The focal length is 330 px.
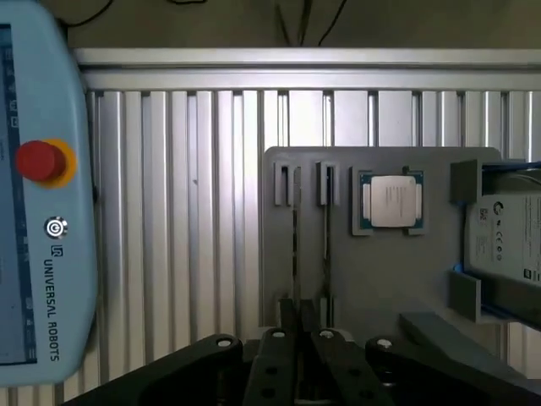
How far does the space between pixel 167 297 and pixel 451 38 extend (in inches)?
51.03

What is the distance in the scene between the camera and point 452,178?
28.2 cm

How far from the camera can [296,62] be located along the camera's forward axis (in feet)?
0.952

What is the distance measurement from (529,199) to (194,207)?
0.816 ft

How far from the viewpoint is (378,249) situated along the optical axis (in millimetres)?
286

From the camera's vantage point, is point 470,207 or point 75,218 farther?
point 470,207

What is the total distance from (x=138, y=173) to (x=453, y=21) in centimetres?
129.2

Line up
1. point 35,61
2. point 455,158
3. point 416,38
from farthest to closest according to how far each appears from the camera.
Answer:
1. point 416,38
2. point 455,158
3. point 35,61

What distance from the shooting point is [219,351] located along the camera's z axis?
95mm

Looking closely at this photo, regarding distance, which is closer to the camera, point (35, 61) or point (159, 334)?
point (35, 61)

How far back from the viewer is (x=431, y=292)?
0.946ft

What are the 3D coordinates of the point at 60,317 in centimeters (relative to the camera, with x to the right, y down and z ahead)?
(-16.2, 8.6, 25.5)

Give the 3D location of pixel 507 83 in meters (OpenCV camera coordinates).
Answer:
(0.214, -0.111, 0.296)

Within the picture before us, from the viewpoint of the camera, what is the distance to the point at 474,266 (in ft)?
0.881

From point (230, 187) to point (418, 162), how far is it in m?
0.164

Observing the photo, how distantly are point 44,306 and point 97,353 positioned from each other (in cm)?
6.8

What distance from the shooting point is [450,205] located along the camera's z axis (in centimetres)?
28.7

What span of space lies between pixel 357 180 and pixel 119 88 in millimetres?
220

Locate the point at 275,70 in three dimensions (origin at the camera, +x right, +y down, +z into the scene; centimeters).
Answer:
(0.5, -12.1, 29.6)

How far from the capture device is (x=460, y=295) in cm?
27.1

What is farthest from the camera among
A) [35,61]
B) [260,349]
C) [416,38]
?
[416,38]

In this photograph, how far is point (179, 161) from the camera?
0.291 metres

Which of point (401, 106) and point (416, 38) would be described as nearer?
point (401, 106)
